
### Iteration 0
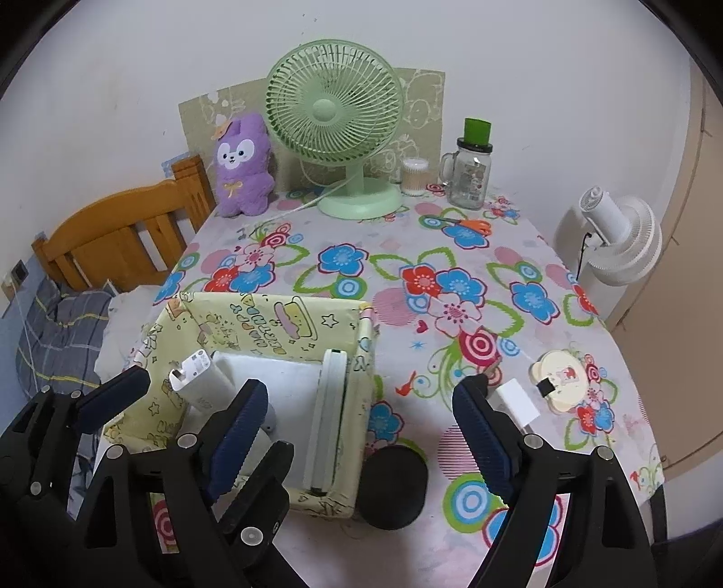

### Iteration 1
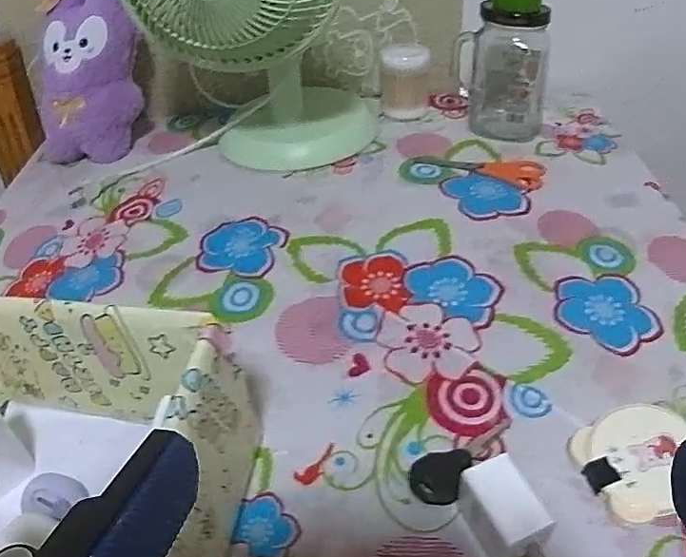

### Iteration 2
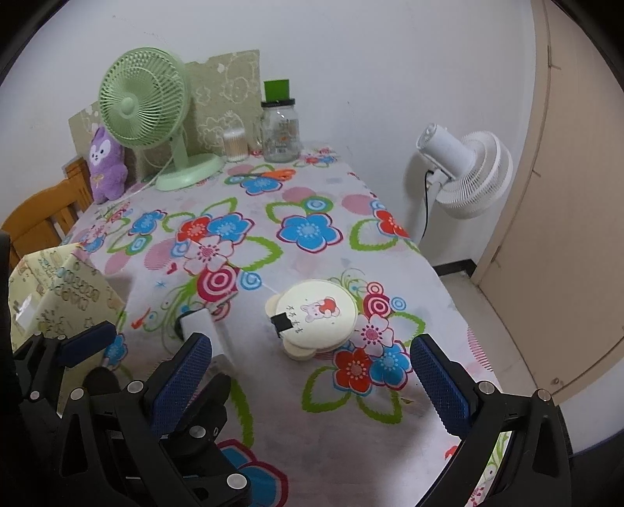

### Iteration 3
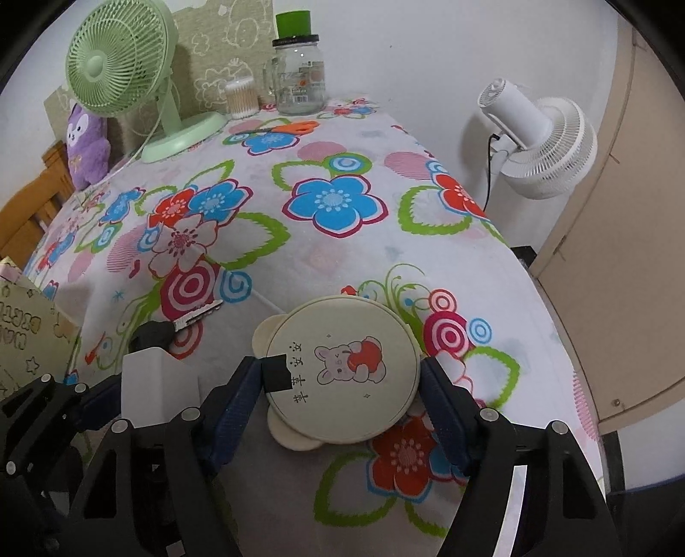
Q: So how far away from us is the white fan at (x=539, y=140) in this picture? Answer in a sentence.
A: From the lens, the white fan at (x=539, y=140) is about 36.0 centimetres away.
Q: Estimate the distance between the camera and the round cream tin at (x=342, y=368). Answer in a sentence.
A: Along the camera's viewing axis, the round cream tin at (x=342, y=368) is 11.5 centimetres out.
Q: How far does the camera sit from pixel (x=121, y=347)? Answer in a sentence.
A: In this image, the depth of pixel (x=121, y=347) is roughly 13.4 centimetres.
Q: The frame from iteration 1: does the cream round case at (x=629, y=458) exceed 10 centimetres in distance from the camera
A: Yep.
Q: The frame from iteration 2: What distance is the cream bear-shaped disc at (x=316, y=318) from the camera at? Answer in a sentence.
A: The distance between the lens and the cream bear-shaped disc at (x=316, y=318) is 20.1 centimetres.
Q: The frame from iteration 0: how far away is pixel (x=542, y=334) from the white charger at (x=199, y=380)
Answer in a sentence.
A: Taking depth into account, the white charger at (x=199, y=380) and pixel (x=542, y=334) are 39.0 centimetres apart.
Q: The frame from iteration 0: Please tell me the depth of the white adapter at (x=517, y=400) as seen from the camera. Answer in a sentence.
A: The estimated depth of the white adapter at (x=517, y=400) from the camera is 21.0 centimetres.
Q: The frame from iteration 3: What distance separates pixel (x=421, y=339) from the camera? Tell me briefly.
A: The distance between the lens and pixel (x=421, y=339) is 13.4 centimetres.
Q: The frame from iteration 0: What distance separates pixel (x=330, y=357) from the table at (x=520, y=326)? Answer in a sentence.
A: distance from pixel (x=330, y=357) to the table at (x=520, y=326) is roughly 24.2 centimetres
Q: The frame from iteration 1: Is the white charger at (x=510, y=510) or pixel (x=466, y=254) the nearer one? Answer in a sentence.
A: Of the white charger at (x=510, y=510) and pixel (x=466, y=254), the lower depth value goes to the white charger at (x=510, y=510).
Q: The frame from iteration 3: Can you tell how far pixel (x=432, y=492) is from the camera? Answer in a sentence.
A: Relative to the camera, pixel (x=432, y=492) sits at a depth of 8.9 centimetres.
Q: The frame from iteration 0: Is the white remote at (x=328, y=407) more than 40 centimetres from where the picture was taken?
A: Nope.
